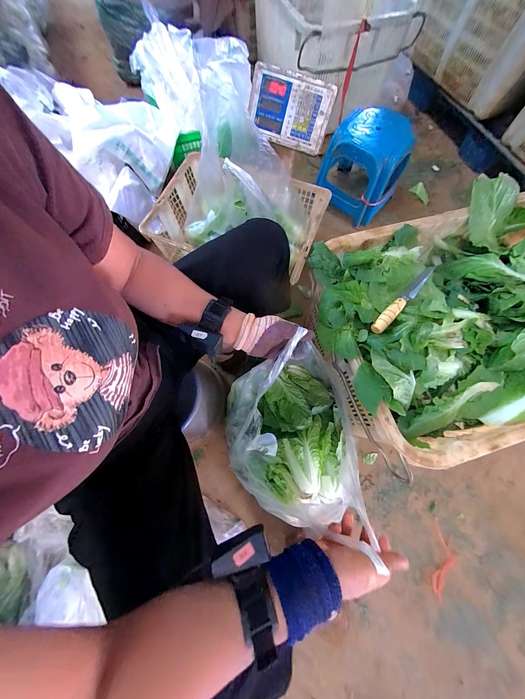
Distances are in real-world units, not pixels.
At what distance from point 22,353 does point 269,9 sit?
5.052 ft

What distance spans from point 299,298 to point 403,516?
0.764m

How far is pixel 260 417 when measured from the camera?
50.0 centimetres

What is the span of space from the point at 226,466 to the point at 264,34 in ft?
5.932

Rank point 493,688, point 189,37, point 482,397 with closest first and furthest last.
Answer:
point 482,397
point 493,688
point 189,37

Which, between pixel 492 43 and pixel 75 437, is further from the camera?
pixel 492 43

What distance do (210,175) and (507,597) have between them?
131.5 cm

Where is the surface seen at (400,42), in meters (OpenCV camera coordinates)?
(0.544, -1.219, 0.908)

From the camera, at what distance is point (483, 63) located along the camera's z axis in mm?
898

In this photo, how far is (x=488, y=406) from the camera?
43.3 centimetres

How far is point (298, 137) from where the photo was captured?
68.4 cm

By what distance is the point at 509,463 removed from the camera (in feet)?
2.210

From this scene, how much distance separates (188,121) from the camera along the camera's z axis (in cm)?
100.6

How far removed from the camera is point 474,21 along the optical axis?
82.3 cm

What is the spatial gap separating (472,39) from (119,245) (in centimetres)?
154.6

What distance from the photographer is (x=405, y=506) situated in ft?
2.129

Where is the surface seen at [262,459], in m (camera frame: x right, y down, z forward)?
(0.001, 0.266, 0.552)

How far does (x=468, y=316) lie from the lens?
0.453m

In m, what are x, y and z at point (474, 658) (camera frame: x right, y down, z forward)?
(0.514, 0.750, 0.555)

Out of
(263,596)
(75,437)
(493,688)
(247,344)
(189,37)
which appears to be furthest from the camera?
(189,37)

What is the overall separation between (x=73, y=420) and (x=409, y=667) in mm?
896

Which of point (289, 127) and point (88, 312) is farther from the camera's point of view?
point (289, 127)

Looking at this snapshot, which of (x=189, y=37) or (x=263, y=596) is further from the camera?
(x=189, y=37)
